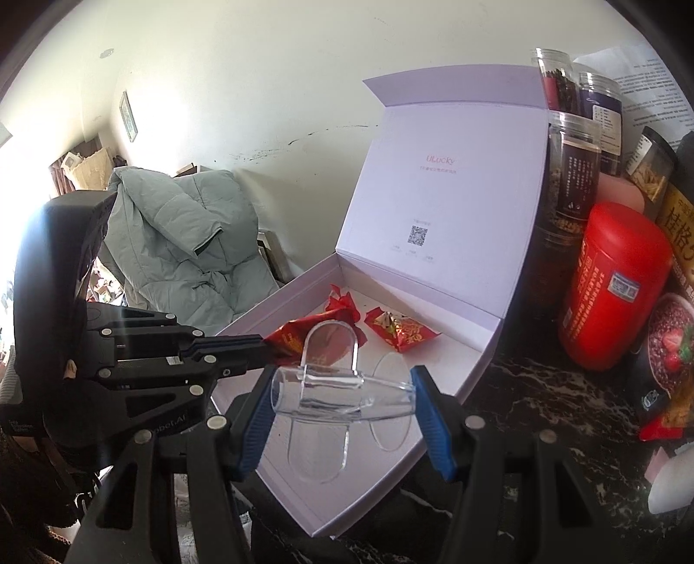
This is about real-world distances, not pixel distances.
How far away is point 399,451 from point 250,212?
770mm

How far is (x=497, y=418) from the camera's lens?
0.632 feet

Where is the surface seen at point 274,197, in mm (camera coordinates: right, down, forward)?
(-207, -304, 726)

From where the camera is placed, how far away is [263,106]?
0.520 meters

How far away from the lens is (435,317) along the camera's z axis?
0.271 m

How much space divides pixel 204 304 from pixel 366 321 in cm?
56.4

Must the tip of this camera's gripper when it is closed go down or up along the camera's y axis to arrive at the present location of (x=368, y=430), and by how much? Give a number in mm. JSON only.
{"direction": "down", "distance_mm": 78}

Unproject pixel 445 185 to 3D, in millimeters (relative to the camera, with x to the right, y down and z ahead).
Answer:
(104, -118, 243)

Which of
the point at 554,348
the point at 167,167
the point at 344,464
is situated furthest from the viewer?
the point at 167,167

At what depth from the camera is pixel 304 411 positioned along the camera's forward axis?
0.104m

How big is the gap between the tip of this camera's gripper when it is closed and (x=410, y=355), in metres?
0.152

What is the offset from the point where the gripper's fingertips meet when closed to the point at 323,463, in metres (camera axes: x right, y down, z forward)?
(-0.019, 0.103, 0.069)

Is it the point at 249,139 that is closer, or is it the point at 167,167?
the point at 249,139

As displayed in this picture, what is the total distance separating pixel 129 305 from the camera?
0.595 metres

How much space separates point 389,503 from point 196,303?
0.670 meters

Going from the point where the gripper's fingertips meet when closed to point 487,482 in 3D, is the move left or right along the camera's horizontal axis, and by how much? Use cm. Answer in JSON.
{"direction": "right", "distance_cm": 3.5}

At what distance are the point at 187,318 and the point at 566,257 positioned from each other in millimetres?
772

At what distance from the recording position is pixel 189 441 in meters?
0.064

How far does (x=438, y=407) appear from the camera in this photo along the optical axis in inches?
3.34

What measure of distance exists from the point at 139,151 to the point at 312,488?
87.53 inches

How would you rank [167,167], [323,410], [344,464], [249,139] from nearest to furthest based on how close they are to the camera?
[323,410] < [344,464] < [249,139] < [167,167]

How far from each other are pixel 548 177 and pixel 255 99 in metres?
0.673

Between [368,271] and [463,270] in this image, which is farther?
[368,271]

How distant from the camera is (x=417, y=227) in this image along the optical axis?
0.265 m

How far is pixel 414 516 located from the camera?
14.9 cm

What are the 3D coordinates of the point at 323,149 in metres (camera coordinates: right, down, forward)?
(-0.045, -0.332, 0.518)

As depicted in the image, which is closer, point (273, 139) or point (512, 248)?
point (512, 248)
